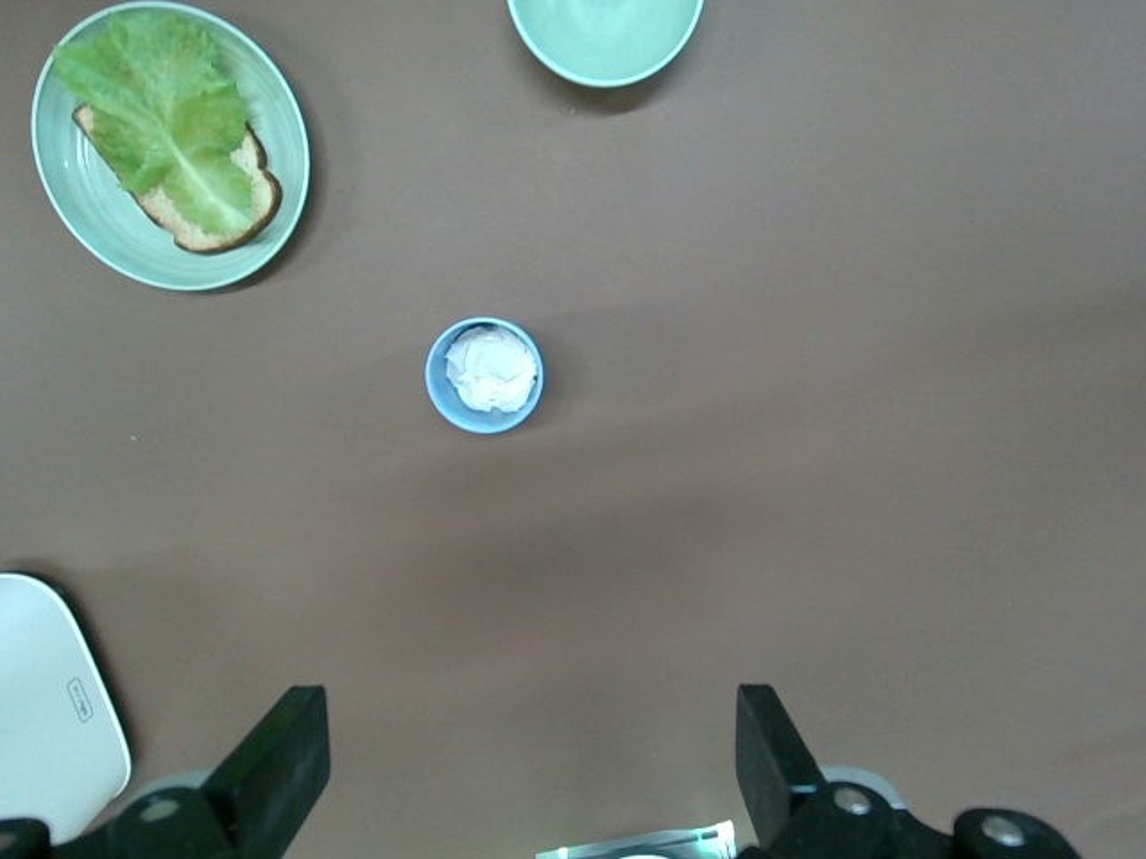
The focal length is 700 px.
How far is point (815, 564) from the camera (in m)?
0.61
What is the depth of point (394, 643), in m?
0.62
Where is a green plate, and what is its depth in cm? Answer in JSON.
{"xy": [54, 179], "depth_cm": 51.2}
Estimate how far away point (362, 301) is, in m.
0.56
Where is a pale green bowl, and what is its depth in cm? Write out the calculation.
Position in the image: (606, 34)
Opposite edges: (525, 44), (686, 44)
Span in the image = 686 - 525 = 161 px
True span ~ 11.1 cm
Distance = focal length * true span / span in the image = 700 * 11.1 / 161 = 48.3 cm
